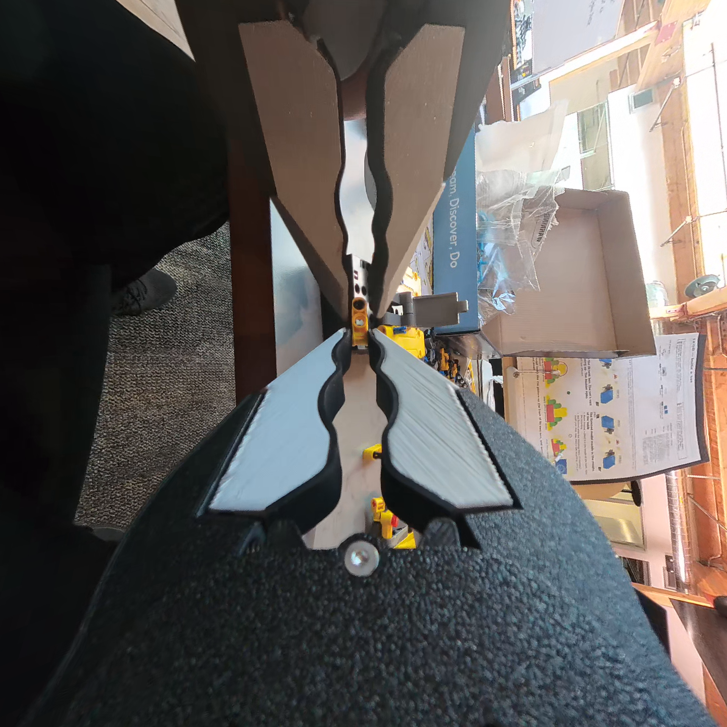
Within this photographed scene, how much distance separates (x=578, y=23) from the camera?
2417mm

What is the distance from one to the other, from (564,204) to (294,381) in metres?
0.729

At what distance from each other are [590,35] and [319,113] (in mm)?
4032

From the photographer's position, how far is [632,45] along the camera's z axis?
468.7 cm

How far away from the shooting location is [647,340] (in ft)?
1.728

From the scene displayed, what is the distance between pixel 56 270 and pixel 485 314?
1.703ft

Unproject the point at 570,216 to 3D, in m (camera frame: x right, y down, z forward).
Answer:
(0.415, -0.295, 0.612)

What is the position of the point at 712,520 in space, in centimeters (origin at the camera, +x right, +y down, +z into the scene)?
(551.8, 248.0, 481.9)

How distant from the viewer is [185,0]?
7.6 centimetres

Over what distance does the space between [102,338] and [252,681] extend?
1.171 feet

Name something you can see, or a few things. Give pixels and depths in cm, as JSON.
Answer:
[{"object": "yellow connector", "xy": [360, 320], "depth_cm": 14.3}]

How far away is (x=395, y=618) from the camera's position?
0.045 m

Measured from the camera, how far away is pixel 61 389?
25.0cm

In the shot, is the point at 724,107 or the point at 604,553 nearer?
the point at 604,553

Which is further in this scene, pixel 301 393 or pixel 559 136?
pixel 559 136

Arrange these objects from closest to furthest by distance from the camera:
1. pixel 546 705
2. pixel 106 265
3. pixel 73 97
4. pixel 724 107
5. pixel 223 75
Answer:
pixel 546 705
pixel 223 75
pixel 73 97
pixel 106 265
pixel 724 107

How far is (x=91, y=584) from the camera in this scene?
0.602 ft

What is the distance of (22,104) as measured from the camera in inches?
6.19
